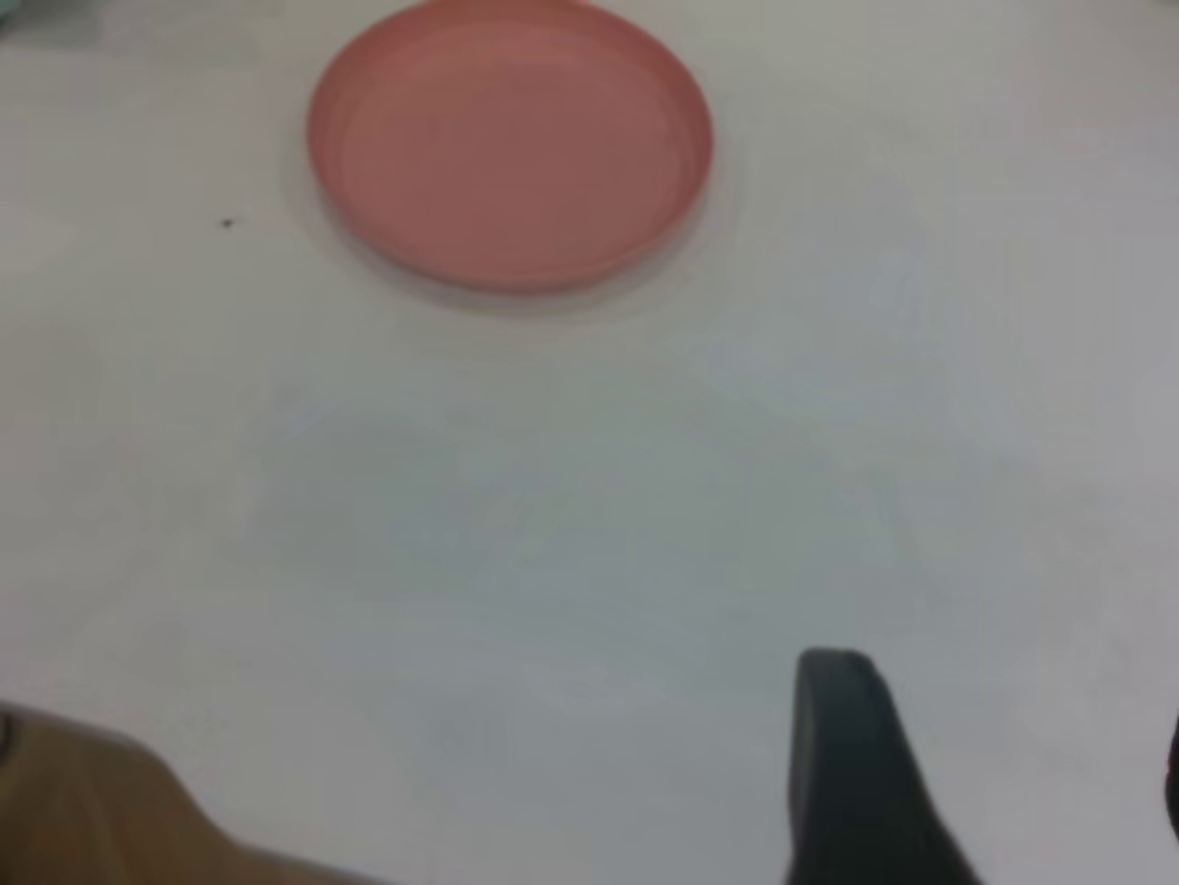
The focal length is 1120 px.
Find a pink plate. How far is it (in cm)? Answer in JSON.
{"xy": [511, 142], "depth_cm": 57.7}
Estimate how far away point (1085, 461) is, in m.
0.500
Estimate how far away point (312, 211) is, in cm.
55.0
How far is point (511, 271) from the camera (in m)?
0.534
